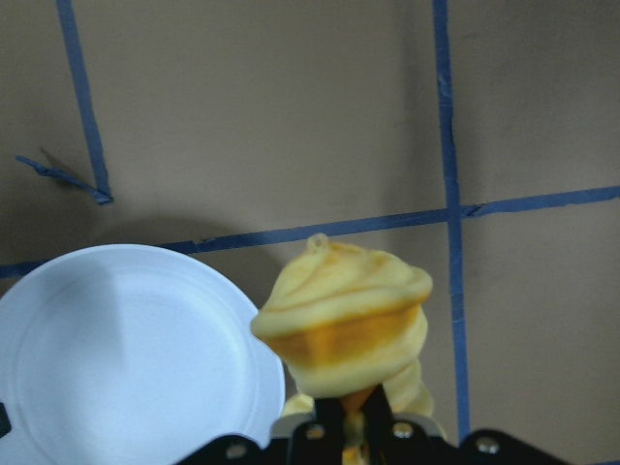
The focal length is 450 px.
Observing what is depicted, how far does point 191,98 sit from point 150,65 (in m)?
0.03

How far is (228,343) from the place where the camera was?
0.34 m

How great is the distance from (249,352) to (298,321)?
0.23 m

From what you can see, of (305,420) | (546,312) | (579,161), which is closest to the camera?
(305,420)

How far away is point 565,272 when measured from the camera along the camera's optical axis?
0.34m

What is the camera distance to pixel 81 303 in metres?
0.32

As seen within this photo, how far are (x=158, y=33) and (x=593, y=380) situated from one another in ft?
1.38

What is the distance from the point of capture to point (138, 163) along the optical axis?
0.31 metres

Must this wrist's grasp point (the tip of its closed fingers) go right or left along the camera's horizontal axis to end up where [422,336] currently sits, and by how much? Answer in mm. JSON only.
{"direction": "right", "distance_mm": 21}

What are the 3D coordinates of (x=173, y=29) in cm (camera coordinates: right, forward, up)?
(-9.0, 29.5, 13.3)

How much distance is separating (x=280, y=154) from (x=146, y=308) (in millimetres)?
149

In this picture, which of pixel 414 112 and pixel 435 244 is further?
pixel 435 244

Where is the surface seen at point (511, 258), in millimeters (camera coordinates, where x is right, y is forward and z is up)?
(151, 340, -19)

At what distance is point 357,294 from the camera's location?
12.9cm

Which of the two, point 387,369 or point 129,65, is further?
point 129,65

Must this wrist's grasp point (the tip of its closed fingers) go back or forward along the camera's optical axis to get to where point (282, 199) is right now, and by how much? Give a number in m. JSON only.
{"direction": "forward", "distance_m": 0.162}

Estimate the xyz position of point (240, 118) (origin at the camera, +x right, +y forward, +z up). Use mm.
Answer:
(-49, 309, 78)

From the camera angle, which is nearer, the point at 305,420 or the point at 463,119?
the point at 305,420

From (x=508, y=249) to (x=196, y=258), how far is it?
0.23 metres

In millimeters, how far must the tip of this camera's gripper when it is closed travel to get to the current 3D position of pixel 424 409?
29

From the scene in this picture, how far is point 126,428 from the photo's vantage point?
0.35 metres

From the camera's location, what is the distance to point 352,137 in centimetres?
31.5

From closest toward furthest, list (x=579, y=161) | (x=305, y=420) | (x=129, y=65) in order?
(x=305, y=420)
(x=129, y=65)
(x=579, y=161)

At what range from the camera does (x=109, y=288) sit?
0.32m

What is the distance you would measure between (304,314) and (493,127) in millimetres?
250

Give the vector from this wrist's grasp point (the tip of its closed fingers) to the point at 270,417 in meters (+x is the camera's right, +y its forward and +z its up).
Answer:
(-0.043, 0.179, -0.081)

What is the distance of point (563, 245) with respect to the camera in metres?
0.34
